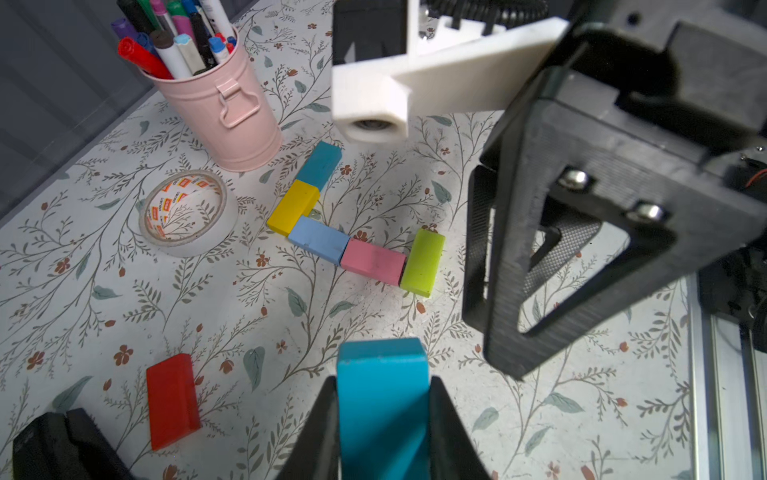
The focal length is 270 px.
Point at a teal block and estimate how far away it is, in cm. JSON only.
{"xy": [315, 174], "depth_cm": 31.5}
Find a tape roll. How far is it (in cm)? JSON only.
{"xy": [190, 205], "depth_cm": 31.8}
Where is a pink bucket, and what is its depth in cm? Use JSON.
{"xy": [219, 102], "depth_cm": 26.0}
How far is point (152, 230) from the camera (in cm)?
28.2
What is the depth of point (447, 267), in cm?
27.8
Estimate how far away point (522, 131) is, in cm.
7.8
